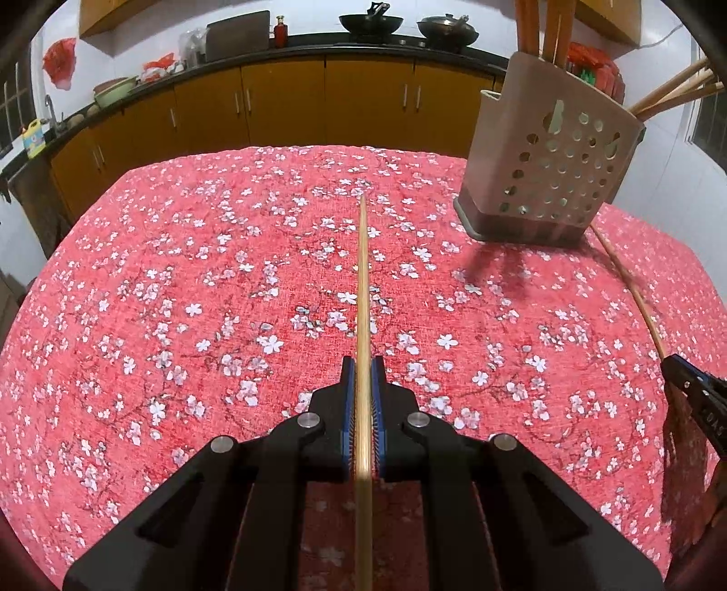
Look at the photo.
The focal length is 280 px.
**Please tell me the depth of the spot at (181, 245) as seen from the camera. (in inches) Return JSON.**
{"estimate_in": 7.1}

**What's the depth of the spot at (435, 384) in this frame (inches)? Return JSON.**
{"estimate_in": 5.0}

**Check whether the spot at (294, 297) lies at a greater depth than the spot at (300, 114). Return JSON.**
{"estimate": false}

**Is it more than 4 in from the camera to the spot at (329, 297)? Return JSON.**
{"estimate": true}

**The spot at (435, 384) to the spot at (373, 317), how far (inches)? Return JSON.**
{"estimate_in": 1.9}

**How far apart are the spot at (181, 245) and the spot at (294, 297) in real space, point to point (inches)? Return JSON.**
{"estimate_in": 4.4}

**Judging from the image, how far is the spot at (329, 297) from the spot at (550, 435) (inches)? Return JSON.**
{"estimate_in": 5.7}

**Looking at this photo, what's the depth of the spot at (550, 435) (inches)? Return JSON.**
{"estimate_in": 4.2}

